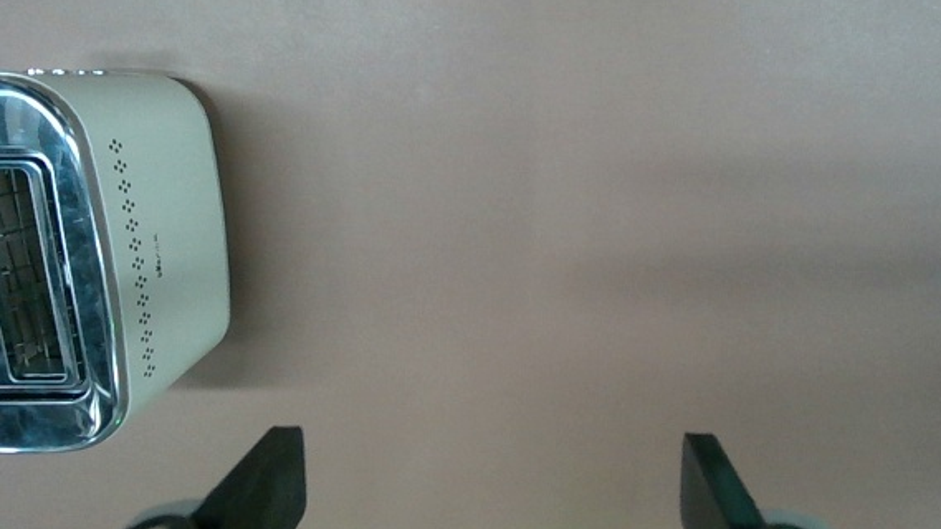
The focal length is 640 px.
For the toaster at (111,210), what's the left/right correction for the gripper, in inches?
Left: 10.2 inches.
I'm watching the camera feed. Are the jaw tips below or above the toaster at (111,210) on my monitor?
Below.
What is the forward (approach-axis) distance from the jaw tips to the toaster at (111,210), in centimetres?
24.6 centimetres.
